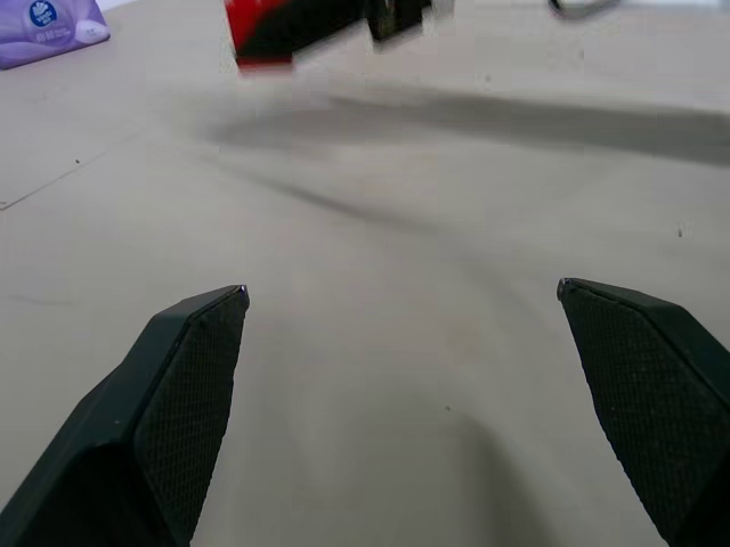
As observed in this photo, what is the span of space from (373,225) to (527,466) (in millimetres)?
127

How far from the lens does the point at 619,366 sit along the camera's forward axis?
7.9 cm

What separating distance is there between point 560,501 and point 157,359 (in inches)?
4.22

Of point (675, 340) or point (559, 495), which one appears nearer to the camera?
point (675, 340)

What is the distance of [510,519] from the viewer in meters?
0.116

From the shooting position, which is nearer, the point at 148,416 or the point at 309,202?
the point at 148,416

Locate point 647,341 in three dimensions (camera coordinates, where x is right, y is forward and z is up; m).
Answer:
(0.044, 0.072, -0.011)

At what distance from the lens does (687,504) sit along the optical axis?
6.3 cm

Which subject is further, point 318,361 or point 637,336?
point 318,361

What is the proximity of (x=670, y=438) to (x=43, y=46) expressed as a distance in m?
0.649

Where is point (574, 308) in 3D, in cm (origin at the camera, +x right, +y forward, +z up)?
(4.4, 9.7, -0.8)

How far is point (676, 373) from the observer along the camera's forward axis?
0.213 feet

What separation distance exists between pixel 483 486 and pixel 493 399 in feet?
0.092

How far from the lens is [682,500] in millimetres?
64

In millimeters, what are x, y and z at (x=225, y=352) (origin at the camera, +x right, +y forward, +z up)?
(-28, 88, -16)

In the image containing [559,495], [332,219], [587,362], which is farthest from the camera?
[332,219]

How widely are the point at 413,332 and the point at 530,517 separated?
7.0 centimetres

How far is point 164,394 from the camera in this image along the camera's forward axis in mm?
63

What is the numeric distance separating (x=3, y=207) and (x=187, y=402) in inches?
10.61

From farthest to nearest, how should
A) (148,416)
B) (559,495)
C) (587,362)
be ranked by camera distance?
(559,495)
(587,362)
(148,416)

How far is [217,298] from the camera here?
0.295 ft

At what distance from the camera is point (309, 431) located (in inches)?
5.25

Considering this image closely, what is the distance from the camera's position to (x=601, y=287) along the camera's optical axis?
0.297ft
